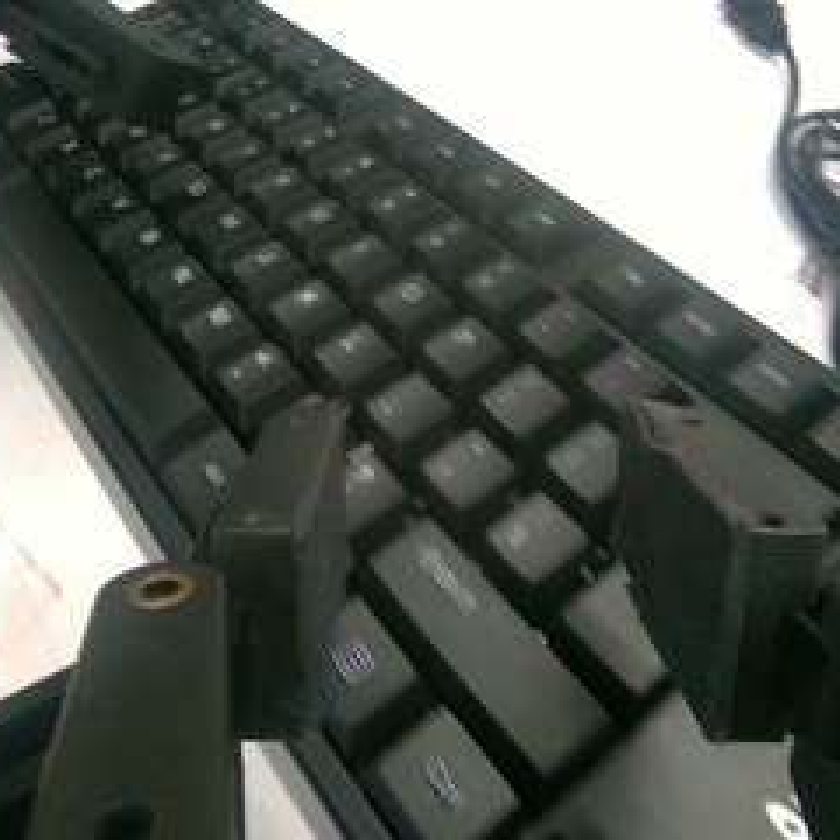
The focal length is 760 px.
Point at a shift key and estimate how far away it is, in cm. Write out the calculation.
Position in the image: (533, 715)
Endpoints: (395, 543), (570, 762)
Span in the image = sqrt((570 - 395)**2 + (762 - 543)**2) = 280 px
True span ~ 4.5 cm
Distance from the camera = focal length * true span / span in the image = 760 * 4.5 / 280 = 12.2 cm
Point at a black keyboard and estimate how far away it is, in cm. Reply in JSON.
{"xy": [278, 253], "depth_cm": 18.4}
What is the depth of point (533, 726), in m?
0.116
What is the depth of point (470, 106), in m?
0.257
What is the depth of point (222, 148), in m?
0.217
